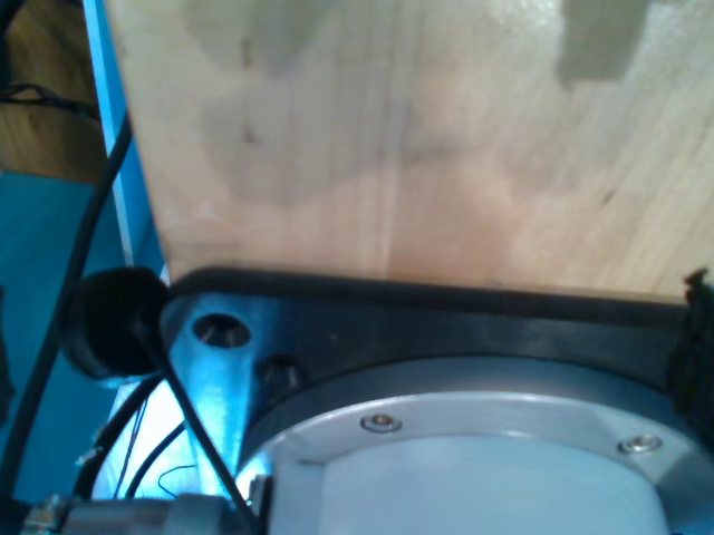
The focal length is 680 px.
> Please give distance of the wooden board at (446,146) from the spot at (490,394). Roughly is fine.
~5 cm
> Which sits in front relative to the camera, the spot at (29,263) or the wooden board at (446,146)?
The wooden board at (446,146) is closer to the camera.
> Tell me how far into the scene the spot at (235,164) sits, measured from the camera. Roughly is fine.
About 11 cm from the camera.
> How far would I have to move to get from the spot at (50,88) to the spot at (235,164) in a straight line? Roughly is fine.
That's roughly 112 cm.
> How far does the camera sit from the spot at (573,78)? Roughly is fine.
Approximately 10 cm.
